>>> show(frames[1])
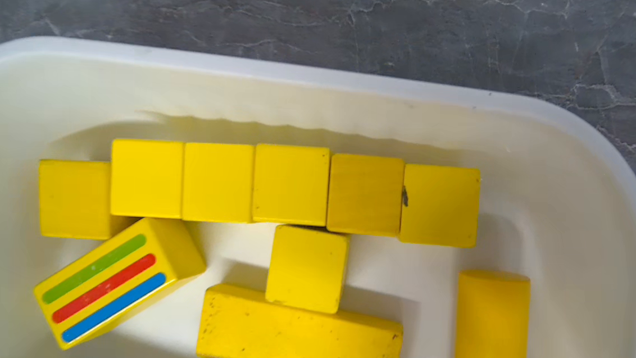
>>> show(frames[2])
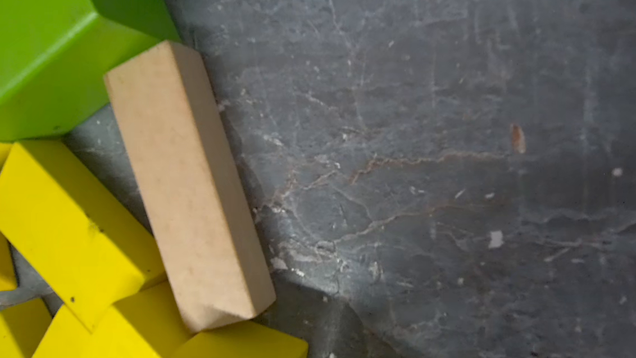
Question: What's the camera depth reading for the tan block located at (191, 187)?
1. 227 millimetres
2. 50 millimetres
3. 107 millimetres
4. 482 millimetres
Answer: 3

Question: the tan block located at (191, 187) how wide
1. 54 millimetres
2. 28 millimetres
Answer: 2

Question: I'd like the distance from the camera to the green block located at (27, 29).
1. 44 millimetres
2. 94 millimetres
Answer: 2

